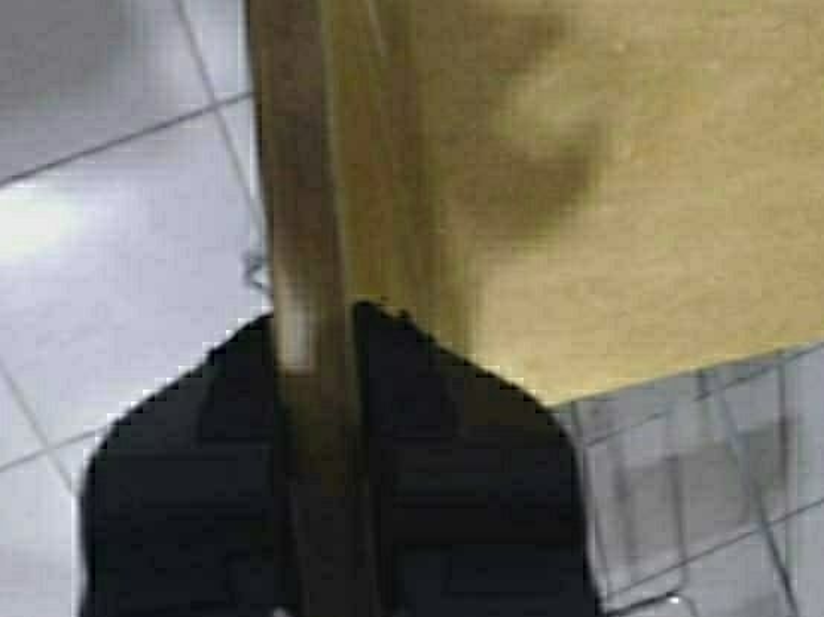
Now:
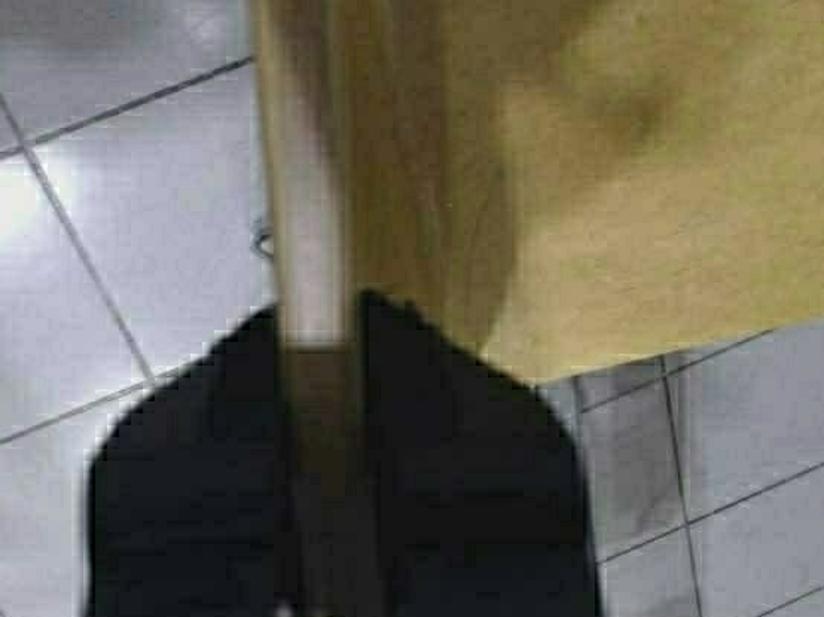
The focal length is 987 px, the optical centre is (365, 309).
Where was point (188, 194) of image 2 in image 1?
[182, 224]
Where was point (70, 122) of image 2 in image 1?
[70, 151]
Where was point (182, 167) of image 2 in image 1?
[177, 197]
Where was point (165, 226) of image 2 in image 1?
[158, 256]
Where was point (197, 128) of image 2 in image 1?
[193, 160]
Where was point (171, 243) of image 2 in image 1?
[164, 272]
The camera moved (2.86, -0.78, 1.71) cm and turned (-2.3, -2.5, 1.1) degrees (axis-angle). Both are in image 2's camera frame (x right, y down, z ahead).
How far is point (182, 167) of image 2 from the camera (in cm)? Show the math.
Same point in image 1: (177, 197)
Lens distortion: small
Without the rotation = (177, 197) rotated by (2.3, 2.5, -1.1) degrees = (218, 161)
Shift in x = 218 - 182 = 36 px
Pixels from centre = 218 - 365 = -147 px
Depth = (focal length · move right - pixels from centre · move ahead) / shift = (987 · 2.86 - (-147) · 1.71) / 36 = (2822.82 - (-251.37)) / 36 = 3074.19 / 36 = 85.4 cm
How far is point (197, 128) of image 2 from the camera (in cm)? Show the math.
Same point in image 1: (193, 160)
Lens distortion: small
Without the rotation = (193, 160) rotated by (2.3, 2.5, -1.1) degrees = (233, 123)
Shift in x = 233 - 197 = 36 px
Pixels from centre = 233 - 365 = -132 px
Depth = (focal length · move right - pixels from centre · move ahead) / shift = (987 · 2.86 - (-132) · 1.71) / 36 = (2822.82 - (-225.72)) / 36 = 3048.54 / 36 = 84.7 cm
